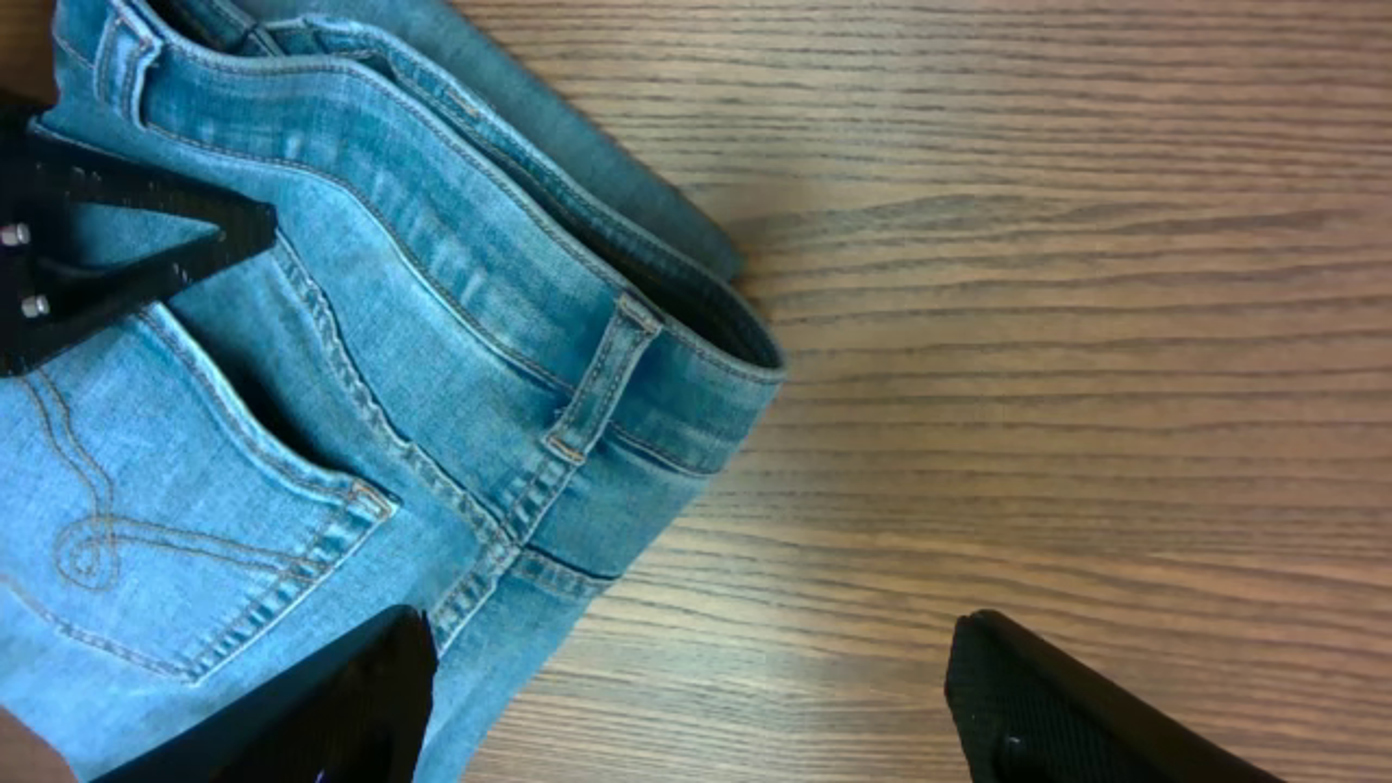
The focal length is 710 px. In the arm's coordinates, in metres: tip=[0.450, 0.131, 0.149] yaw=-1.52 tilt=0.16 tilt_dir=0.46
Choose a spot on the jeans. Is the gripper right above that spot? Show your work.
Jeans: at (414, 420)
Where the gripper would land: (719, 378)
Gap right in the image ≈ -0.108 m
Gap up in the image ≈ -0.021 m
Image right, in the arm's axes = (cos(yaw), sin(yaw)) = (cos(-1.52), sin(-1.52)) = (0.051, -0.999)
Image up, in the arm's axes = (-sin(yaw), cos(yaw)) = (0.999, 0.051)
Move = gap right × image right + gap up × image up = -0.108 × (0.051, -0.999) + (-0.021) × (0.999, 0.051) = (-0.026, 0.107) m
Goal = tip + move = (0.450, 0.131) + (-0.026, 0.107) = (0.424, 0.238) m
Length of the move = √((-0.026)² + 0.107²) = 0.110 m
Lined up (within 0.02 m)? 0.110 ≥ 0.02, so no
